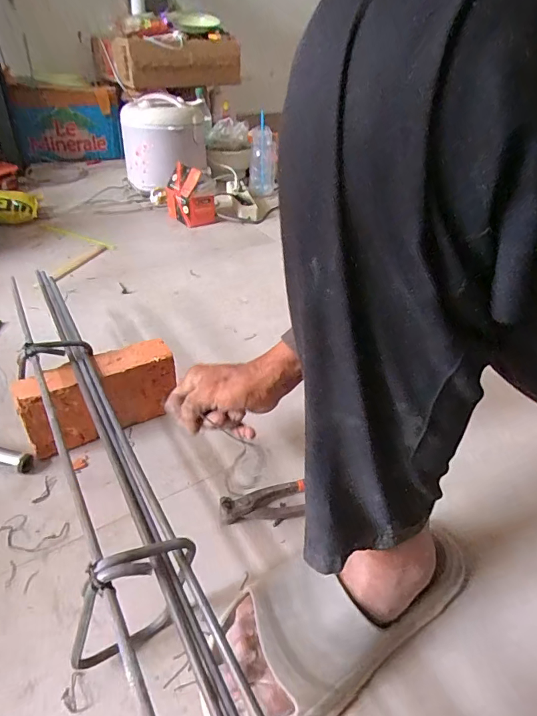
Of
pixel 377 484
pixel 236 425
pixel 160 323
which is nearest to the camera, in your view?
pixel 377 484

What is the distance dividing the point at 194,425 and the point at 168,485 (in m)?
0.10

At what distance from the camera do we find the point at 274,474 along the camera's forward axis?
1.844 feet

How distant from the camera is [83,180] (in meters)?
1.43

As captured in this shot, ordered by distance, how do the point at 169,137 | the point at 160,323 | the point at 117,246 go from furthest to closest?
the point at 169,137, the point at 117,246, the point at 160,323

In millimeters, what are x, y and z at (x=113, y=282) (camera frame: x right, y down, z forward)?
(-325, -160, 907)

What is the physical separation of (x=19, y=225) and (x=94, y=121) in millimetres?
615

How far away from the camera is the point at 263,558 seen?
456 millimetres

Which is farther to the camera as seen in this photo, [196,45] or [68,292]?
[196,45]

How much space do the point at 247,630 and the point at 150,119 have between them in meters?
1.32

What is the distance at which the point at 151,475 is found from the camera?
1.729 feet

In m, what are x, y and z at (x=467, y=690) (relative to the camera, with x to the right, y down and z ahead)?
(0.170, 0.284, 0.368)

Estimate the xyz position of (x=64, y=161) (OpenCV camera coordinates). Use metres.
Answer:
(-0.733, -0.705, 1.549)

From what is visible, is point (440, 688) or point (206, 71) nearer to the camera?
point (440, 688)

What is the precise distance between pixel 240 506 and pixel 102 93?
5.647 ft

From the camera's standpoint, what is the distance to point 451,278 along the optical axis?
0.512ft

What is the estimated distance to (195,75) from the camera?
162.5 cm

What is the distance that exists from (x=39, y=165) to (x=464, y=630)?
69.11 inches

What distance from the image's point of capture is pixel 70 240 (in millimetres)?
1044

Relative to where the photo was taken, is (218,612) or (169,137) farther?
(169,137)

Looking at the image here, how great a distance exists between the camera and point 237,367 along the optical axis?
454 millimetres

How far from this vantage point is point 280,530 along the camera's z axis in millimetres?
480

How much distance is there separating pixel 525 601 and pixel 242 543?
0.954 ft
